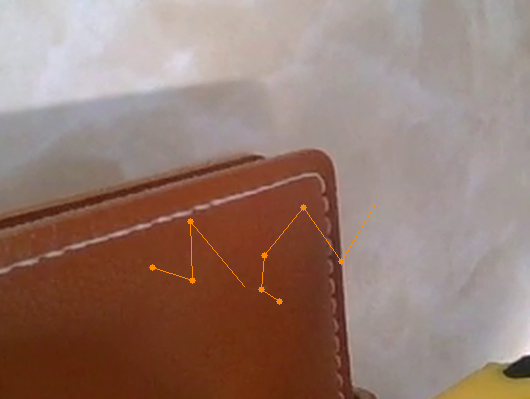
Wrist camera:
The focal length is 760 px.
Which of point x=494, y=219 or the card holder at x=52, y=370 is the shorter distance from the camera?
The card holder at x=52, y=370

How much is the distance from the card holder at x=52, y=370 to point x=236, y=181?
0.033 m

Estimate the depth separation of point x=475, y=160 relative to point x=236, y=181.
0.076 m

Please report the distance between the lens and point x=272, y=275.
0.100 m

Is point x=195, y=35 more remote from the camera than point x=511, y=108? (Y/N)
N

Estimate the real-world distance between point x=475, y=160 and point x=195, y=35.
0.084 m

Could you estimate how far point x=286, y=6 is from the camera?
0.126 m

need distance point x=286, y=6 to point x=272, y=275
0.048 m

